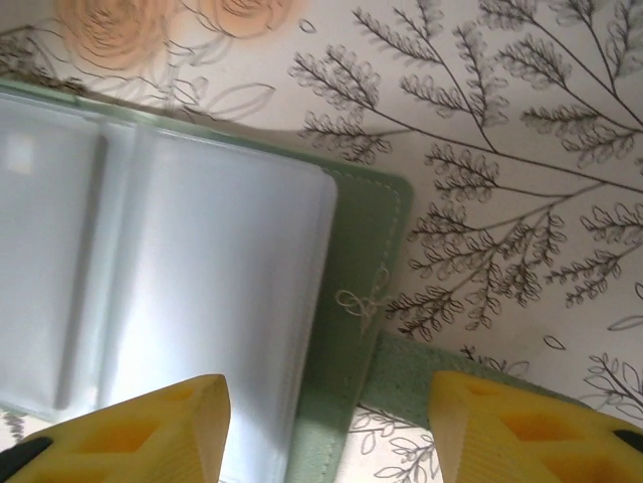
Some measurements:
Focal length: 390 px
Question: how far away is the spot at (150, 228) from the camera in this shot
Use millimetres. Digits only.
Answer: 113

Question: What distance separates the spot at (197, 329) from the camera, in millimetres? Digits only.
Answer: 113

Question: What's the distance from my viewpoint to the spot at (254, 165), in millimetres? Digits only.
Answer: 105

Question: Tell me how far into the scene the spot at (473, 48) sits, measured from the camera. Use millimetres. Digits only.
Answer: 98

